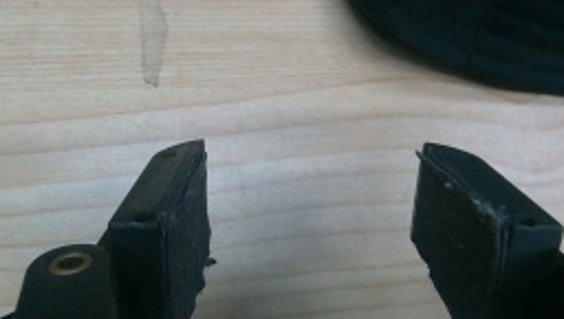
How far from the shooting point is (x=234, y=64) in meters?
0.164

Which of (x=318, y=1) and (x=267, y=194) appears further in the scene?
(x=318, y=1)

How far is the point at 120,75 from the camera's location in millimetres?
158

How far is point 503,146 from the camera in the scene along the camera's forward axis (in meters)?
0.156

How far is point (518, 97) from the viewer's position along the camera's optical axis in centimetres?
16.4

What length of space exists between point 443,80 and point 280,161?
0.210ft

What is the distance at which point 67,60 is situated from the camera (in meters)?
0.159

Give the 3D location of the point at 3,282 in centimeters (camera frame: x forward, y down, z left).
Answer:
(13.0, 3.5, 7.8)

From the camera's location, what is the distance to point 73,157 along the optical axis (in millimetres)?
146

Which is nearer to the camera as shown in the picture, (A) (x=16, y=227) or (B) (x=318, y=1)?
(A) (x=16, y=227)

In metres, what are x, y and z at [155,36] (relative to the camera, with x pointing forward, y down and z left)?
(0.166, -0.043, 0.044)

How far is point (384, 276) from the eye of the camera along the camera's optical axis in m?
0.138

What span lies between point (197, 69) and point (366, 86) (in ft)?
0.190

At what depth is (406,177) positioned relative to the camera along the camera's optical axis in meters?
0.150

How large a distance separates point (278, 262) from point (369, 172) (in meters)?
0.040

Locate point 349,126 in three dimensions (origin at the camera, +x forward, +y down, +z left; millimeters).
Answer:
(156, -11, -22)

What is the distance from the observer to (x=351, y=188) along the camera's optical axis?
0.147 metres

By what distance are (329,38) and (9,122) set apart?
0.111 meters

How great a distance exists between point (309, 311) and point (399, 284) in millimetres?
27

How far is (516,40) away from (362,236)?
3.20 inches
